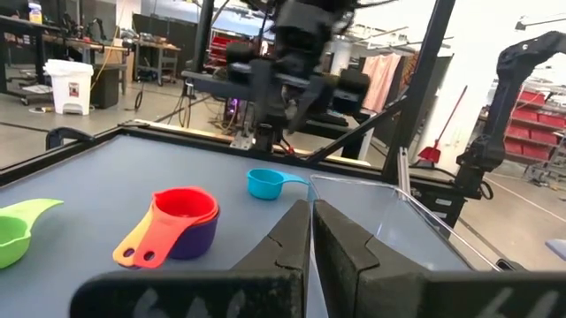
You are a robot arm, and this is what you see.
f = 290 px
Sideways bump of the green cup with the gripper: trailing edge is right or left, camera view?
right
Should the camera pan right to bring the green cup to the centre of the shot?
no
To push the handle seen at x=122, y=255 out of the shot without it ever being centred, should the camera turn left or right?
right
